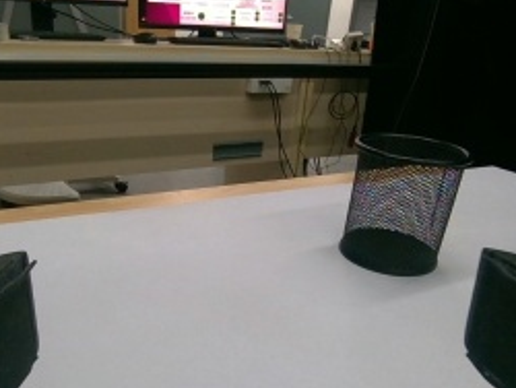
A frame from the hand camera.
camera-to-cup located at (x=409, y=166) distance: 327 mm
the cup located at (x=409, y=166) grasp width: 75 mm
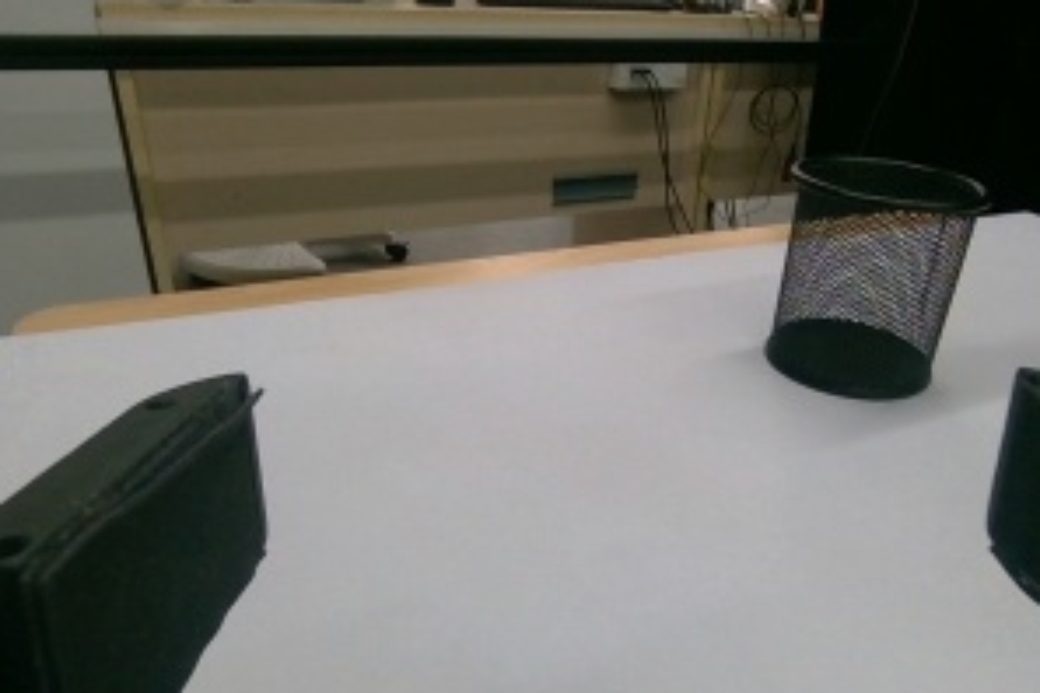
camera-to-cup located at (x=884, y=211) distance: 324 mm
